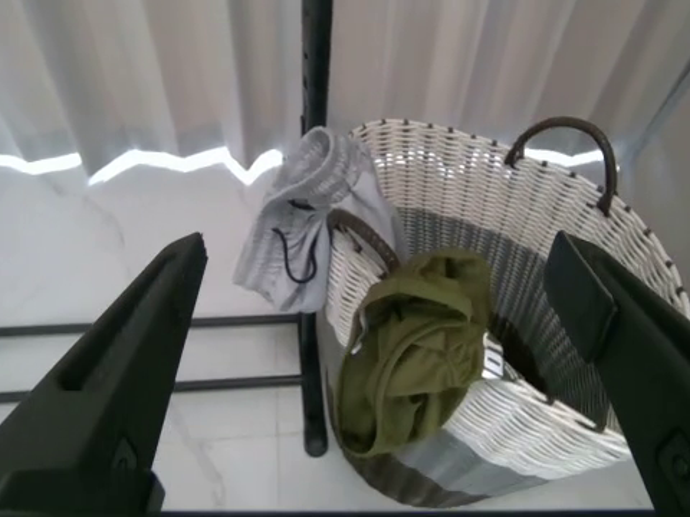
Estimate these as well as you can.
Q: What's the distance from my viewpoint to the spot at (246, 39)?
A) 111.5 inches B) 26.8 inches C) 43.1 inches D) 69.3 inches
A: C
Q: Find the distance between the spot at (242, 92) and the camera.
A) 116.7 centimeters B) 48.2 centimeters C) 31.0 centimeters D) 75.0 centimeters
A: A
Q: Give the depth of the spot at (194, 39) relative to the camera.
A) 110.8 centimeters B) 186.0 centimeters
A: A
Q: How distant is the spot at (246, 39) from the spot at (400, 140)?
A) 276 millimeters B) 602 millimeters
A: B
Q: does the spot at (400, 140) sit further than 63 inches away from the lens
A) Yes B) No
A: B
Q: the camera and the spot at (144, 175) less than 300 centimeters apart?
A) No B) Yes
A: B
